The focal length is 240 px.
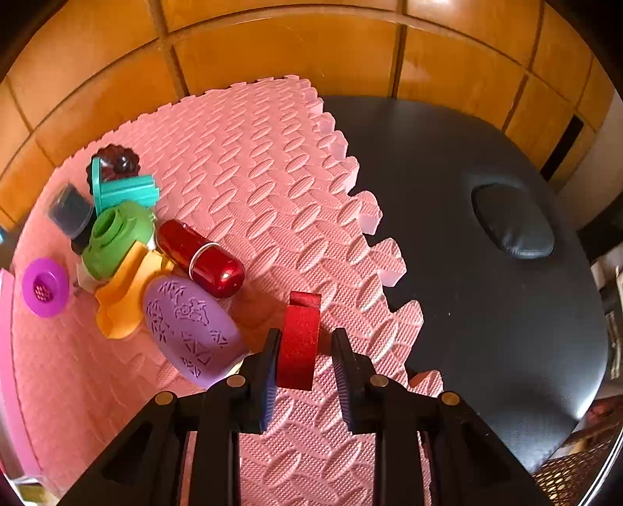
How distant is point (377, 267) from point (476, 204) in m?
0.17

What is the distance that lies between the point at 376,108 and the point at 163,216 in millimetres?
302

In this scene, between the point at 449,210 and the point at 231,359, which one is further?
the point at 449,210

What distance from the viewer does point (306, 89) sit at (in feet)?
0.89

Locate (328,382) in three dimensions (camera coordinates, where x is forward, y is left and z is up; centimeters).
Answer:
(11.8, -1.2, -5.9)

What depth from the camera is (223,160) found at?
0.655 feet

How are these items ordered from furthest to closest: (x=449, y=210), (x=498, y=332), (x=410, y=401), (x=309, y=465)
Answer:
(x=449, y=210) → (x=498, y=332) → (x=309, y=465) → (x=410, y=401)

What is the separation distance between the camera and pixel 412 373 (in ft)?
0.44

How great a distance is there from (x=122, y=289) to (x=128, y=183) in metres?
0.09

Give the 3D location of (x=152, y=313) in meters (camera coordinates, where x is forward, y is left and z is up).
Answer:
(0.108, 0.082, -0.022)

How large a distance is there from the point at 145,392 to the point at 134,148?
11.87 inches

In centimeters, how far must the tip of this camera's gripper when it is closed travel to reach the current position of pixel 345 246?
6.4

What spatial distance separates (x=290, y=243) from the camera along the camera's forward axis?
0.514 feet

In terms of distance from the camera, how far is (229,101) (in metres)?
0.26

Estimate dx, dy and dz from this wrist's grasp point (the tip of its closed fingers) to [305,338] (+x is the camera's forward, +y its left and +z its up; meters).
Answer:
(-0.027, 0.002, 0.007)

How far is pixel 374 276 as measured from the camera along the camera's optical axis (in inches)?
5.69

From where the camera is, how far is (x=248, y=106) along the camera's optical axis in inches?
9.87

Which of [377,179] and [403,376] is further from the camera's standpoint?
[377,179]

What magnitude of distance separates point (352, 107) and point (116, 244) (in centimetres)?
31.3

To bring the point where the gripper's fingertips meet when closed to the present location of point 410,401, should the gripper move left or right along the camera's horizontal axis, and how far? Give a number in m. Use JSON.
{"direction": "right", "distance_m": 0.034}

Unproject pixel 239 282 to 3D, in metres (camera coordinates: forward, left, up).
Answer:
(0.131, 0.037, -0.006)

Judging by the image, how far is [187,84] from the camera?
0.901ft

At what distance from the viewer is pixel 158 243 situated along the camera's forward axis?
0.14m

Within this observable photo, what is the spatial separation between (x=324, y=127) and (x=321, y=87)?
0.20 metres

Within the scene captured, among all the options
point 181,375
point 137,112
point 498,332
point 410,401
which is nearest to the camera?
point 410,401

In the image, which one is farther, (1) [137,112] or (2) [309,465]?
(1) [137,112]

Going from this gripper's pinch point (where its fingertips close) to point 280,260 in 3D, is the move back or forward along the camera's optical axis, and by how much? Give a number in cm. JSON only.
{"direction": "forward", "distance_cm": 2.2}
